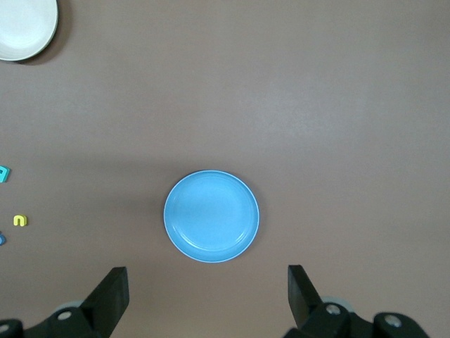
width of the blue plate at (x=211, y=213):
0.197 m
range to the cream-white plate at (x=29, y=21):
0.545 m
